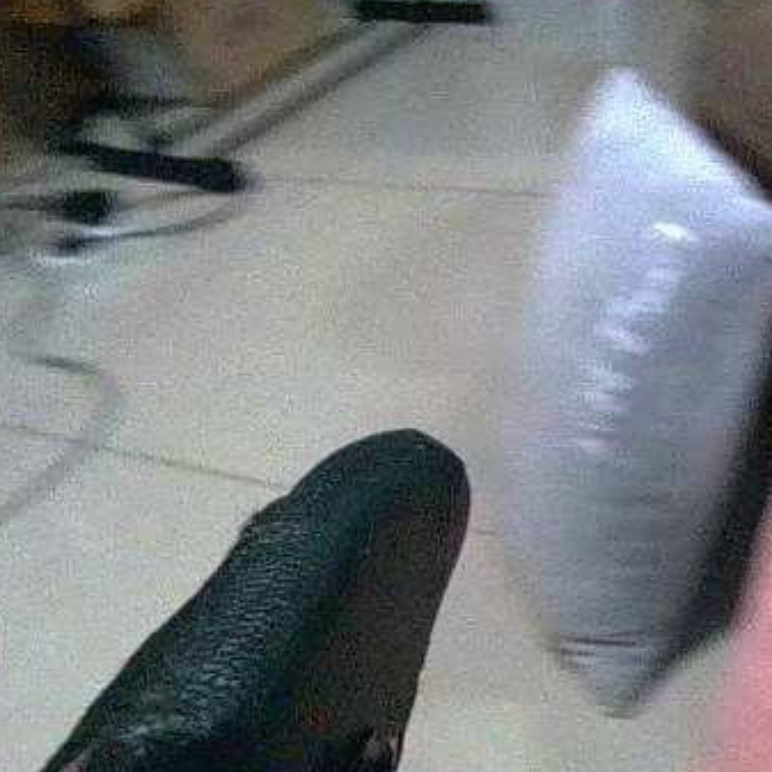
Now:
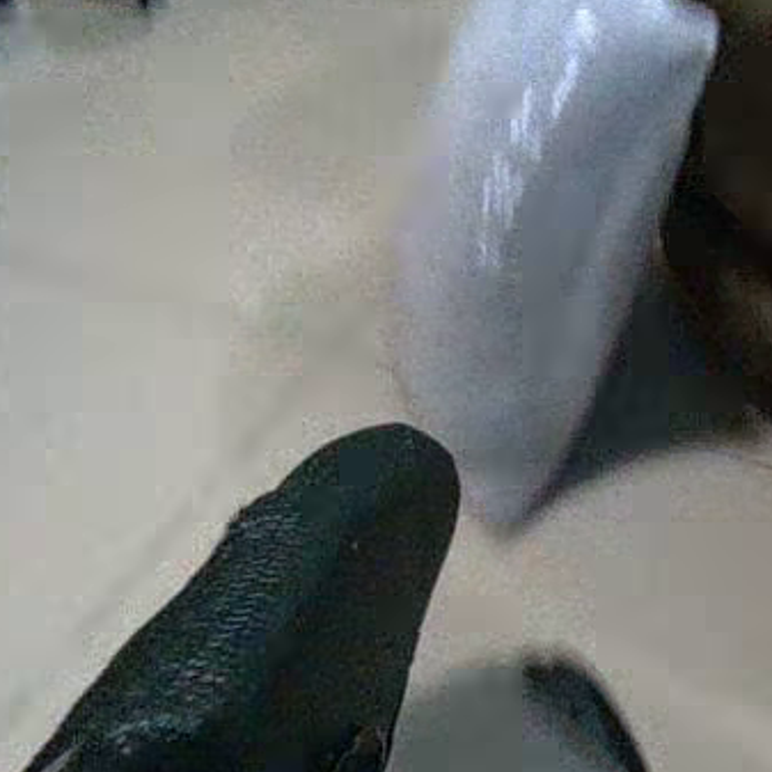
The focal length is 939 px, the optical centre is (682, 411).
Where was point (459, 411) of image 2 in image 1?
[569, 589]
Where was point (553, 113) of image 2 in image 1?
[649, 313]
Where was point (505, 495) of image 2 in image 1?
[619, 673]
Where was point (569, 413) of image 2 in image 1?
[678, 587]
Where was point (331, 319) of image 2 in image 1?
hidden
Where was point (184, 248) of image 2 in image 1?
[288, 435]
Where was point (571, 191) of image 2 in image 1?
[671, 383]
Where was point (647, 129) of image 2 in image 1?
[741, 320]
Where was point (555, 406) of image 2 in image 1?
[665, 582]
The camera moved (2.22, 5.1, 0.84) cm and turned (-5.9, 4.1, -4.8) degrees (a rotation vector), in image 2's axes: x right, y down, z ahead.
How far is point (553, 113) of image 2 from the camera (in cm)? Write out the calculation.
Same point in image 1: (649, 313)
Lens distortion: small
Corrected for the turn = (649, 313) rotated by (5.9, -4.1, 4.8) degrees = (593, 208)
Shift in y = 208 - 113 = 95 px
Pixels from centre = 208 - 411 = -203 px
Depth = (focal length * move down - pixels from centre * move ahead) / shift = (939 * 5.1 - (-203) * 0.84) / 95 = (4788.9 - (-170.52)) / 95 = 4959.42 / 95 = 52.2 cm
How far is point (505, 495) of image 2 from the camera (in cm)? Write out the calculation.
Same point in image 1: (619, 673)
Lens distortion: small
Corrected for the turn = (619, 673) rotated by (5.9, -4.1, 4.8) degrees = (536, 564)
Shift in y = 564 - 495 = 69 px
Pixels from centre = 564 - 411 = 153 px
Depth = (focal length * move down - pixels from centre * move ahead) / shift = (939 * 5.1 - 153 * 0.84) / 69 = (4788.9 - 128.52) / 69 = 4660.38 / 69 = 67.5 cm
